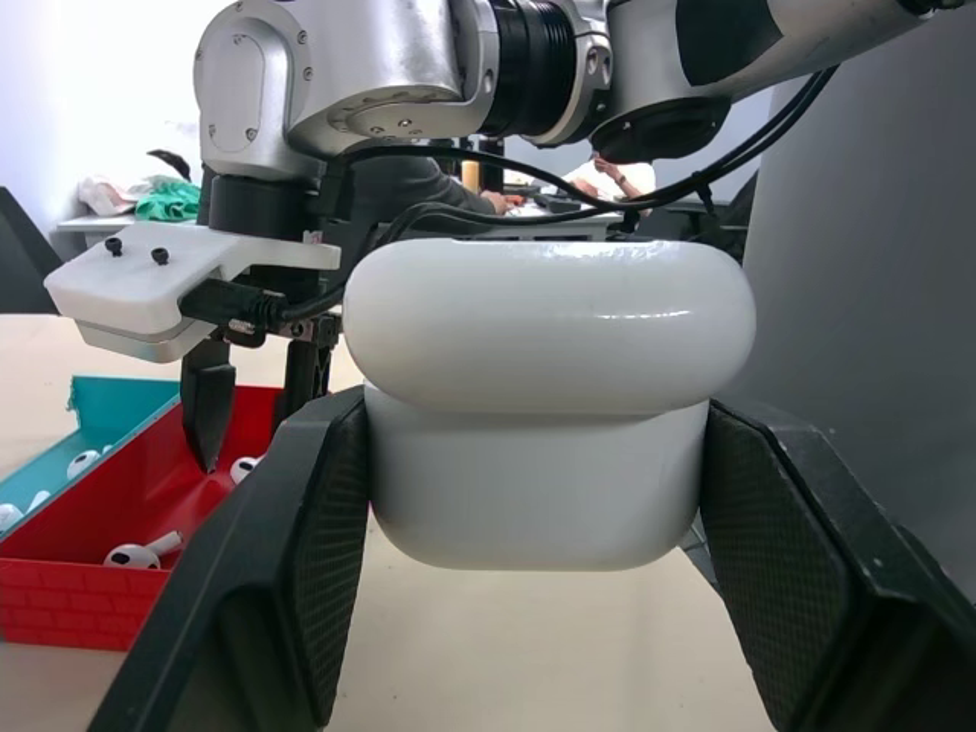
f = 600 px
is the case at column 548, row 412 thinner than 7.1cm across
Yes
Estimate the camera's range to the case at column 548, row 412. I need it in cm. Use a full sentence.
From the viewpoint of this photo, the case at column 548, row 412 is 8.0cm away.
